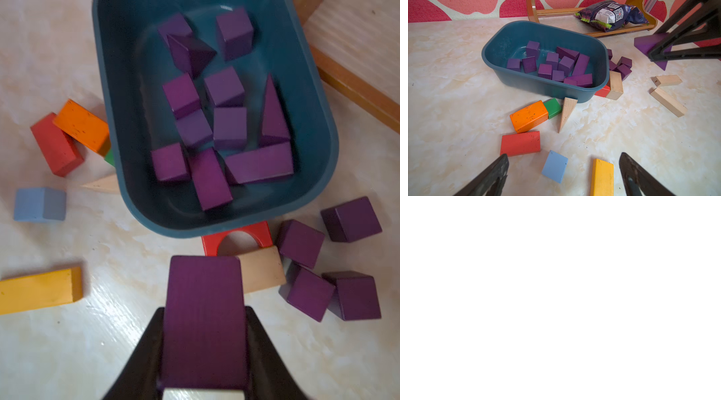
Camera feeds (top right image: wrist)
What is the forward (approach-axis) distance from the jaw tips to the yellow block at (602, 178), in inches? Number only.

1.3

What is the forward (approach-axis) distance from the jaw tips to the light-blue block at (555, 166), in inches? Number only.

1.3

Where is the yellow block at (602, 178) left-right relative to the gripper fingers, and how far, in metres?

0.060 right

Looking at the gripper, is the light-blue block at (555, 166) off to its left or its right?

left

